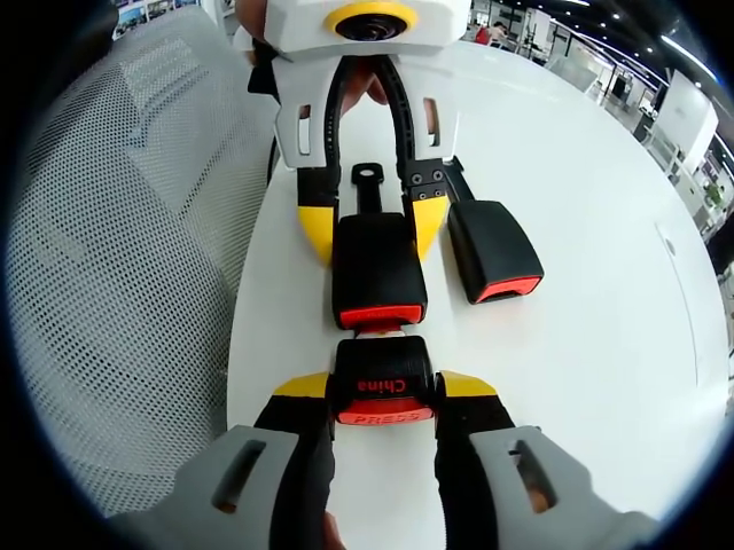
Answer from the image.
(1) Please tell me the depth of the point at column 293, row 149 as seen from the camera. Measure in cm.
Solution: 10.7cm
(2) Is the point at column 291, row 314 less than 11cm out from the lens? Write 1 for yes and 0 for no.
Solution: 0
(3) Distance of the point at column 291, row 314 relative to the point at column 360, row 175? Measure in cm.
Solution: 13.0cm
